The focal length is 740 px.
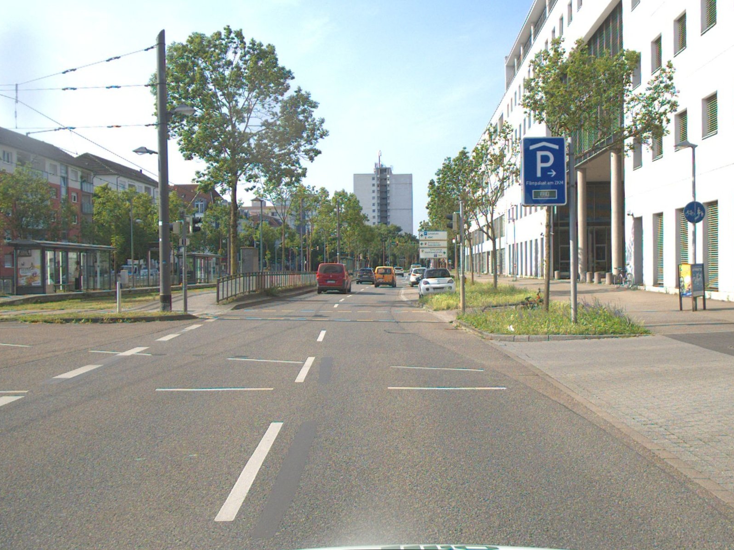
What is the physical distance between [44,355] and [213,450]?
27.3ft

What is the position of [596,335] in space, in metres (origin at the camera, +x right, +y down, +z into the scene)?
(4.88, 1.23, 15.60)

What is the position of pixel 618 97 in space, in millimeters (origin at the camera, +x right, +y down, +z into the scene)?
(6617, -4442, 19194)

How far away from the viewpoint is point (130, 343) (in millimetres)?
15860

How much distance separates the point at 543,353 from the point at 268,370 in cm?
548

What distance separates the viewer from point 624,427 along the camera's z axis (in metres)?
7.21

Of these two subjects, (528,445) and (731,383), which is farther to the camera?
(731,383)

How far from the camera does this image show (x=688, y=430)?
280 inches

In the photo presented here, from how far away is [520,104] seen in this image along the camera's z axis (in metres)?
20.5

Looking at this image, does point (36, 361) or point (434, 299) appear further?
point (434, 299)

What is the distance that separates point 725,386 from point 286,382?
227 inches

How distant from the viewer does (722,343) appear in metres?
13.3

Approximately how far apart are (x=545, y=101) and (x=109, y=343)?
12.9 metres

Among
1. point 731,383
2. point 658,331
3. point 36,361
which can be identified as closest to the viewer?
point 731,383

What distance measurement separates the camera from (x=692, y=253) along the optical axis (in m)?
27.4

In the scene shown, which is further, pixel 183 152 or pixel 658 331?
pixel 183 152

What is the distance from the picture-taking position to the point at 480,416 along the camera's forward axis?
7876 mm

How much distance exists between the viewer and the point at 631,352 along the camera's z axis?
1306cm

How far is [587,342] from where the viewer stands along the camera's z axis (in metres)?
14.9

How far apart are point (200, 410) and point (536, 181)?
11108 mm

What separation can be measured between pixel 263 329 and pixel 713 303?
13687 mm

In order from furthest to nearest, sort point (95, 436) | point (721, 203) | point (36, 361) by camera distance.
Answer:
point (721, 203) > point (36, 361) > point (95, 436)

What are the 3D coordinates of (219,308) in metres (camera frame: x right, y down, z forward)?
(-5.51, 1.19, 27.98)
